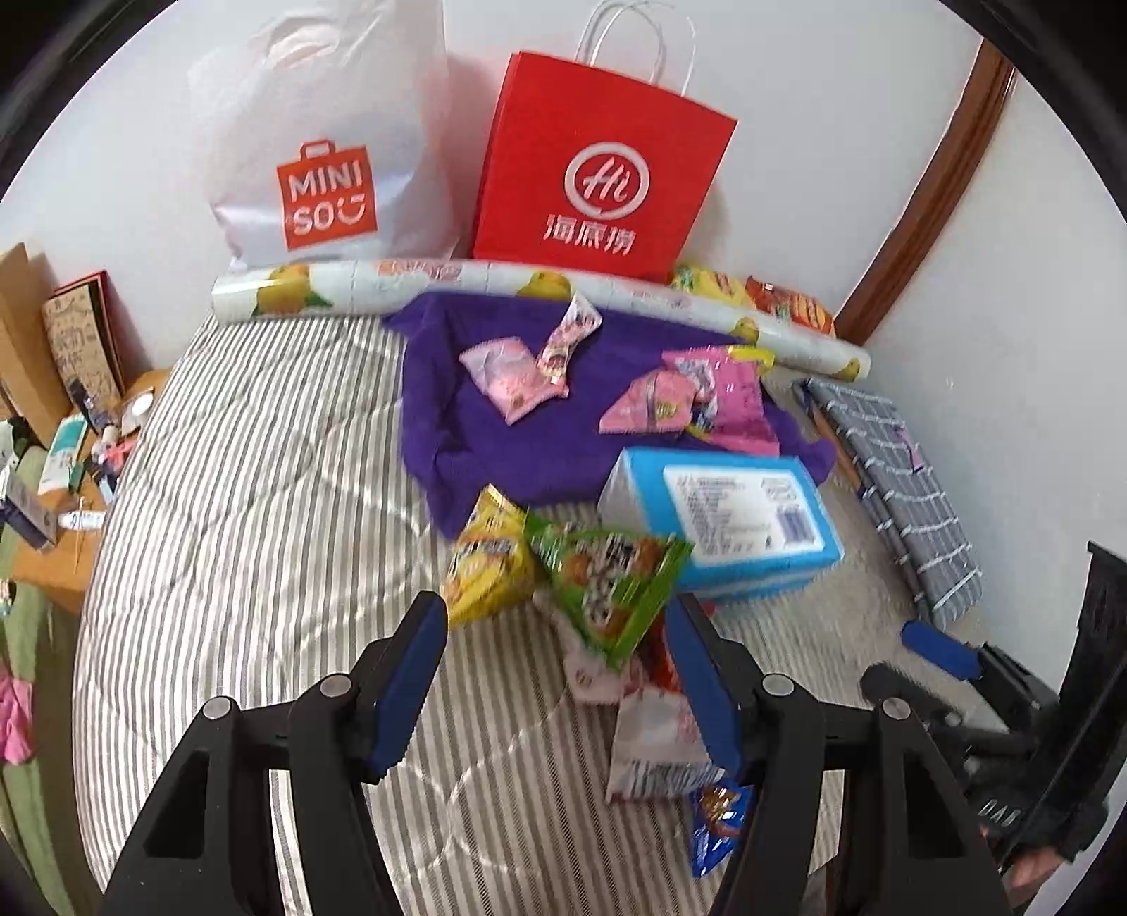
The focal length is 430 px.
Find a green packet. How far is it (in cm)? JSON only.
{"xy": [612, 580], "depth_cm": 20.2}
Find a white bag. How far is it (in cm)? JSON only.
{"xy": [291, 182], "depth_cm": 25.3}
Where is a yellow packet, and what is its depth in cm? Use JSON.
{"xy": [491, 573], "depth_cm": 19.4}
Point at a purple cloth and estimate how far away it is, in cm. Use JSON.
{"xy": [448, 468], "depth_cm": 23.8}
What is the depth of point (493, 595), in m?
0.203
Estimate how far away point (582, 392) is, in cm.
36.0
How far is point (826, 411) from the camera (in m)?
0.437
